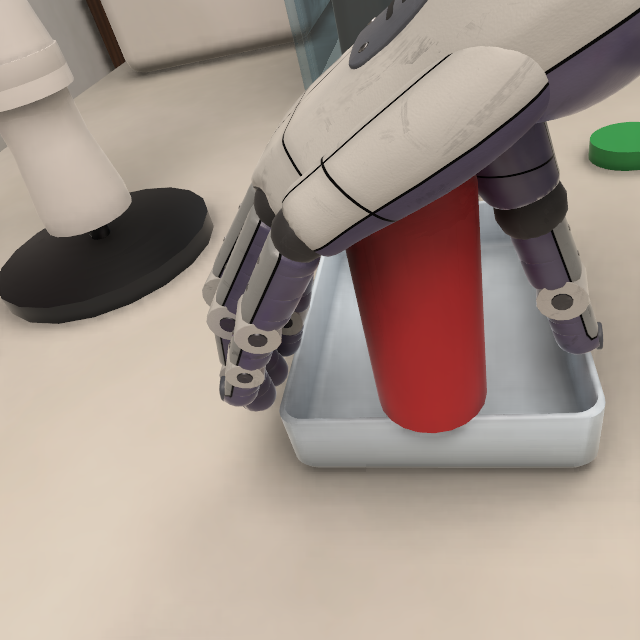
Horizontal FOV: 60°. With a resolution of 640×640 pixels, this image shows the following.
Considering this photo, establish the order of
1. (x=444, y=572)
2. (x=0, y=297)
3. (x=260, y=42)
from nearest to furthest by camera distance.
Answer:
(x=444, y=572) → (x=0, y=297) → (x=260, y=42)

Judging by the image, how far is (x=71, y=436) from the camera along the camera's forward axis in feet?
1.006

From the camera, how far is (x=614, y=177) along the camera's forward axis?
38.7 centimetres

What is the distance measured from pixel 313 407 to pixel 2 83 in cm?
28.6

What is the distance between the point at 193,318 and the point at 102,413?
0.282ft

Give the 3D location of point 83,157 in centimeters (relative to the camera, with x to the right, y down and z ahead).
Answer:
(-17.1, -11.8, 39.9)

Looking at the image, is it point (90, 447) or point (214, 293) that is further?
point (90, 447)

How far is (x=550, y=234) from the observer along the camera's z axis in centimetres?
17.4

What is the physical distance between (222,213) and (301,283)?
0.360m

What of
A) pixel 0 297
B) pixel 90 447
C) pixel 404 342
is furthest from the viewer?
pixel 0 297

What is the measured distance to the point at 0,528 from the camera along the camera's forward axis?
268mm

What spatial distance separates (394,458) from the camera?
236mm

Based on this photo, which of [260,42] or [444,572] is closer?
[444,572]

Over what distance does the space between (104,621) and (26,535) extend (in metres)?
0.070

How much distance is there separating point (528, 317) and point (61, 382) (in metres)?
0.282

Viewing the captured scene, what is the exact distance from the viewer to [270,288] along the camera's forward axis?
14.3cm

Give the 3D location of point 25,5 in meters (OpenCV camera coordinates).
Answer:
(-0.189, -0.201, 0.352)

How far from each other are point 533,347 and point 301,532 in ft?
0.477

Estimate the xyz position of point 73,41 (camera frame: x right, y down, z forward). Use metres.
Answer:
(-1.017, -1.150, 2.271)

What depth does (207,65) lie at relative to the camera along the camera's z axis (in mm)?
942

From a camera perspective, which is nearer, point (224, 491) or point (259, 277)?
point (259, 277)

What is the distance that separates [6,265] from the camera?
462 mm

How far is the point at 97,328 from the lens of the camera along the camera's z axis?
38.5 cm
